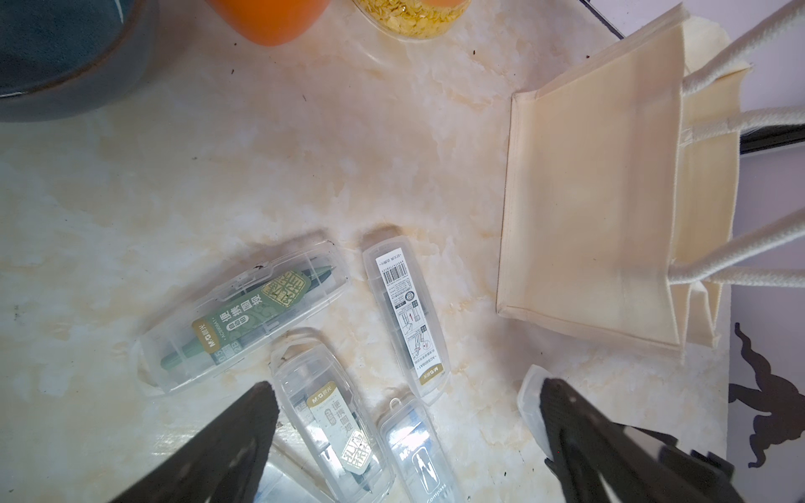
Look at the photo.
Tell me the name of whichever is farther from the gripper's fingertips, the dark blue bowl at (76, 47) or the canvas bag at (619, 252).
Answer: The dark blue bowl.
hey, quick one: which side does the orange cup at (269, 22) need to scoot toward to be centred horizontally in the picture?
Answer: Right.
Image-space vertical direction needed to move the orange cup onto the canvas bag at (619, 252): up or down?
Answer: Down.
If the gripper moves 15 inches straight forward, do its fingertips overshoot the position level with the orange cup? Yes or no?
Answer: Yes.
